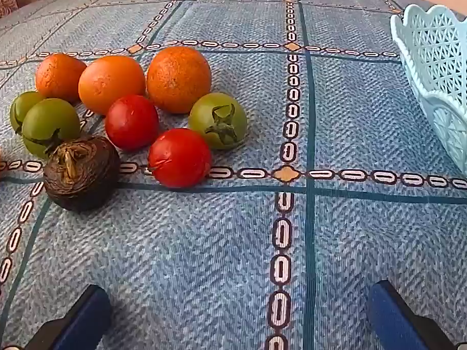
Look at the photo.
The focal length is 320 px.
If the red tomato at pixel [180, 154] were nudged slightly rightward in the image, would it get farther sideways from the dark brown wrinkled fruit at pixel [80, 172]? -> Yes.
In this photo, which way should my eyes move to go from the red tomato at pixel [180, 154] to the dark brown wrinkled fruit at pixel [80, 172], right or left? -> Left.
